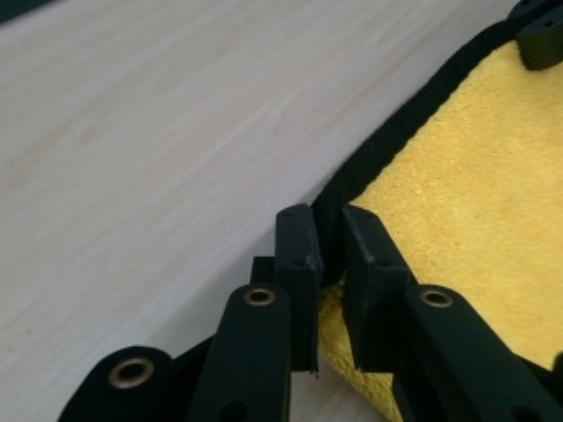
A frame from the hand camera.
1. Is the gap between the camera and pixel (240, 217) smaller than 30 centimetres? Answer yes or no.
Yes
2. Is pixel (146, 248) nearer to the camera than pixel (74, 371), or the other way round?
That's pixel (74, 371).
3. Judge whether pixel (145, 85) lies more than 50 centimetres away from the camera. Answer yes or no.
No
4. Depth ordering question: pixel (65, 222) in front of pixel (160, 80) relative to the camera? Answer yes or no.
Yes
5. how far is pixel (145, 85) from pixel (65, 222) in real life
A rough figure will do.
It comes to 9 centimetres.
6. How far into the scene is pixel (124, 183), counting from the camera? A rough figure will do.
I'd estimate 19 centimetres.
